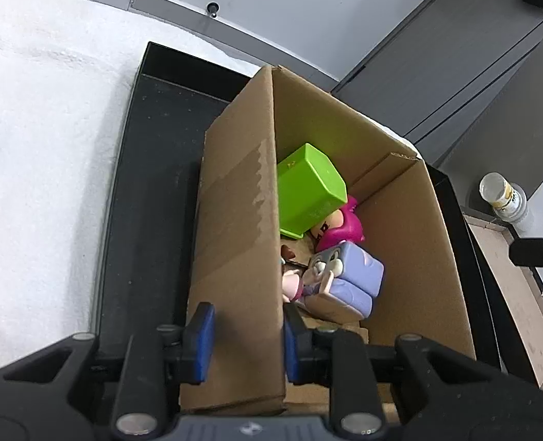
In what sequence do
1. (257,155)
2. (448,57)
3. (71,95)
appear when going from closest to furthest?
(257,155) → (71,95) → (448,57)

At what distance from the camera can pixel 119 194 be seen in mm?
237

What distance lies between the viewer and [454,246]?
46.5 centimetres

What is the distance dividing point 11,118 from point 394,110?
1.326 m

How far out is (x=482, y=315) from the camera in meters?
0.405

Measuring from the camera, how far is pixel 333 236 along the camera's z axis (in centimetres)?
28.6

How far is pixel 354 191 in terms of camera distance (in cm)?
33.3

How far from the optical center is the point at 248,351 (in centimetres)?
13.6

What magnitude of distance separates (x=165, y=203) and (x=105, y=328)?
100mm

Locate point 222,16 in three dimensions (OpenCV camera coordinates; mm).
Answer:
(-172, -757, 1269)

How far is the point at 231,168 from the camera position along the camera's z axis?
0.202 m

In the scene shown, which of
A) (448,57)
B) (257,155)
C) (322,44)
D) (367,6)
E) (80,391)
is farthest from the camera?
(322,44)

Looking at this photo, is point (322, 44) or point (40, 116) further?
point (322, 44)

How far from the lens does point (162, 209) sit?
0.253m

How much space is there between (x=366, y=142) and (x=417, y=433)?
0.839ft

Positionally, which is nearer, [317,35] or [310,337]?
[310,337]

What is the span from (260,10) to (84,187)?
128.8 cm

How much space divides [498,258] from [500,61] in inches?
26.90

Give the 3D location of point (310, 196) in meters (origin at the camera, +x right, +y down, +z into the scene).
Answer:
(0.027, -0.017, 0.261)

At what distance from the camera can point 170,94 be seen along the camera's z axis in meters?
0.319

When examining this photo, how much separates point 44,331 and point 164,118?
0.195 m

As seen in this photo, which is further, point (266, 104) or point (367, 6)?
point (367, 6)

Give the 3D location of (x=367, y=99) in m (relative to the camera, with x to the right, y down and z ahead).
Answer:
(0.390, -0.487, 1.460)
